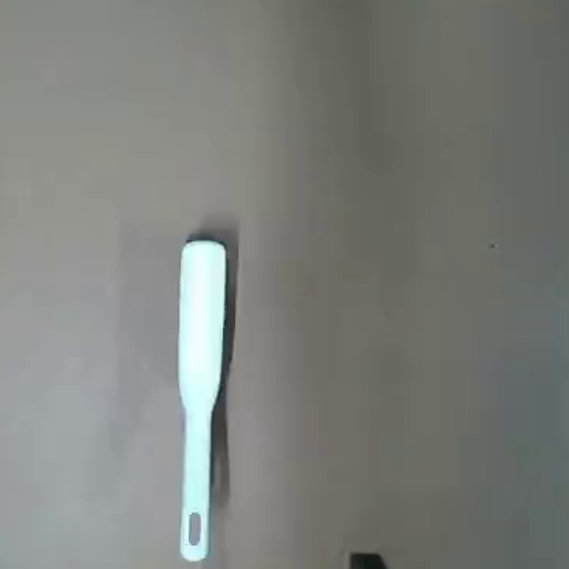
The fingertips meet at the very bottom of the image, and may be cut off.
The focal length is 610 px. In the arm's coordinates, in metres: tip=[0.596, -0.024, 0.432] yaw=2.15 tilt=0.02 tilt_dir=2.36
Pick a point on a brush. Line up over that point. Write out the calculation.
Brush: at (200, 393)
Going straight down, the gripper lands at: (196, 371)
Gap right in the image ≈ 0.004 m
Gap up in the image ≈ -0.020 m
Image right, in the arm's axes = (cos(yaw), sin(yaw)) = (cos(2.15), sin(2.15)) = (-0.547, 0.837)
Image up, in the arm's axes = (-sin(yaw), cos(yaw)) = (-0.837, -0.547)
Move = gap right × image right + gap up × image up = 0.004 × (-0.547, 0.837) + (-0.020) × (-0.837, -0.547) = (0.015, 0.014) m
Goal = tip + move = (0.596, -0.024) + (0.015, 0.014) = (0.611, -0.010) m
Length of the move = √(0.015² + 0.014²) = 0.021 m
Lined up already (within 0.02 m)? 0.021 ≥ 0.02, so no
